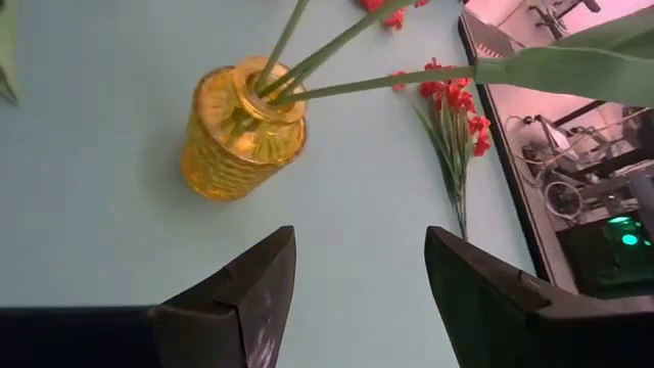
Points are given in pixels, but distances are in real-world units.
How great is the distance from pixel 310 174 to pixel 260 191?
0.180 feet

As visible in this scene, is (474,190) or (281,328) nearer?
(281,328)

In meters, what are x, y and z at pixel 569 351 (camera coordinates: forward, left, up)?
(0.050, -0.036, -0.025)

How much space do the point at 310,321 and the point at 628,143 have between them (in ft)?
11.492

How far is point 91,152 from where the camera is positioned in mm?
213

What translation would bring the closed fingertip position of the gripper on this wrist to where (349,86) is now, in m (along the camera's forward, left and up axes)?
(0.060, 0.001, 0.069)

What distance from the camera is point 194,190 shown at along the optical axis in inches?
9.44

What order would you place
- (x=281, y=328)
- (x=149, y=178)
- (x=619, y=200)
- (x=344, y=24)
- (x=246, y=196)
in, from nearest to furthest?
(x=281, y=328) < (x=149, y=178) < (x=246, y=196) < (x=344, y=24) < (x=619, y=200)

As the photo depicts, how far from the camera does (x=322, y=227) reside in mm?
291

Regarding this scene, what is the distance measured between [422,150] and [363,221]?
5.94 inches

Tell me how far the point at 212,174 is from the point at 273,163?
4.5 cm

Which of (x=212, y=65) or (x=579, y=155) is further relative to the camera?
(x=579, y=155)

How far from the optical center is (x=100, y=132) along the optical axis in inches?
8.68

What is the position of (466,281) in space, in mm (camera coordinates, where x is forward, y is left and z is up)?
(79, -32, -23)

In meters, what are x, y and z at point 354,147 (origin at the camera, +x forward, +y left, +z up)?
(0.351, -0.024, 0.040)

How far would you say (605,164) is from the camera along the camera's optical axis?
2.733 m

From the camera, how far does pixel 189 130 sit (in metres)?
0.208

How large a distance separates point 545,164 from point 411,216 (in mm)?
2784

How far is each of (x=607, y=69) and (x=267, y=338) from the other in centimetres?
13.6

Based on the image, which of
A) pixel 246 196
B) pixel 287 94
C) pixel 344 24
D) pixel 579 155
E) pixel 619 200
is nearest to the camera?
pixel 287 94

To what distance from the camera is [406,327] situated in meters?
0.298

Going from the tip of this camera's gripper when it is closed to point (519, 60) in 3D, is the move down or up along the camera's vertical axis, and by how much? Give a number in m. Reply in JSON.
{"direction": "up", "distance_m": 0.066}

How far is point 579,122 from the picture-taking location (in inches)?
114.65

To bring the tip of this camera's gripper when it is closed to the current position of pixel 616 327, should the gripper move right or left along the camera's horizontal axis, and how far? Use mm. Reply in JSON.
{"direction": "right", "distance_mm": 26}

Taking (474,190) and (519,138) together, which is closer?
(474,190)

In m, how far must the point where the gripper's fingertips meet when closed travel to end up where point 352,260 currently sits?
0.192

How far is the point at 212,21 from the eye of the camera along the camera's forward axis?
31.0cm
